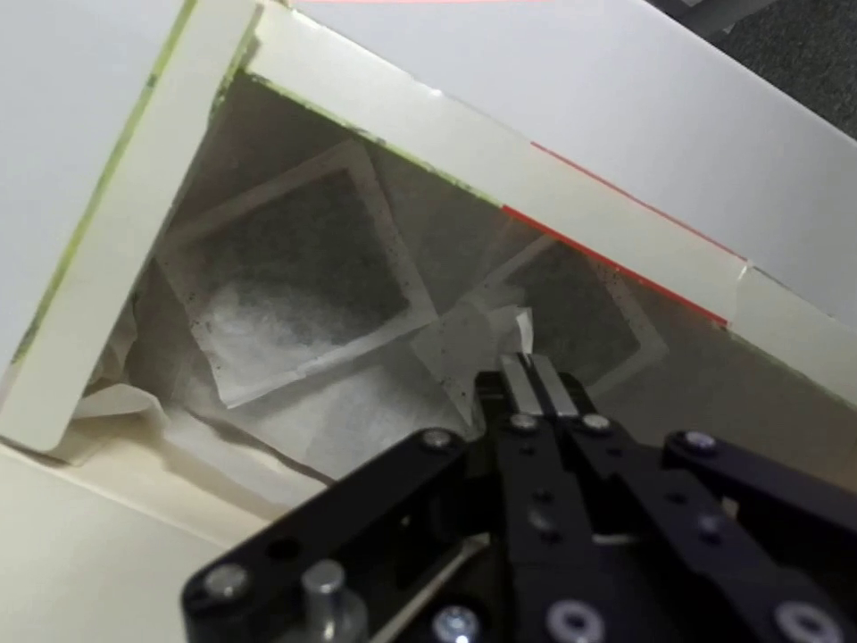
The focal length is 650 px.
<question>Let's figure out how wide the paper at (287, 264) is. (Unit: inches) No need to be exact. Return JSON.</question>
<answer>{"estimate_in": 3}</answer>
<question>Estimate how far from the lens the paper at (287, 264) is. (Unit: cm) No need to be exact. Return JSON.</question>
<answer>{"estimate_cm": 22}</answer>
